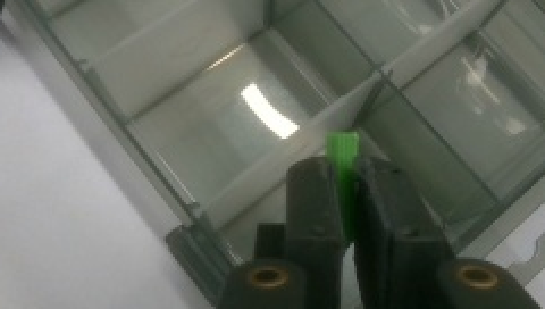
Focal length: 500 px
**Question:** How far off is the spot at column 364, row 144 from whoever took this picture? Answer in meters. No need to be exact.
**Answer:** 0.17 m

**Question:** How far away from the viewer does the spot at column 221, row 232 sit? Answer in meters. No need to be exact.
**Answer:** 0.16 m

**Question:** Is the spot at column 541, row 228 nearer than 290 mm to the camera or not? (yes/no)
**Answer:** yes

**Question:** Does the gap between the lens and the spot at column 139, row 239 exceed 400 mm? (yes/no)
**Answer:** no

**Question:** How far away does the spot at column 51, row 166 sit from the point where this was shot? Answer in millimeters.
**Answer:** 164 mm

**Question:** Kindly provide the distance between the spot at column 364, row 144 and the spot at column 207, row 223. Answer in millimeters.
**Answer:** 70 mm

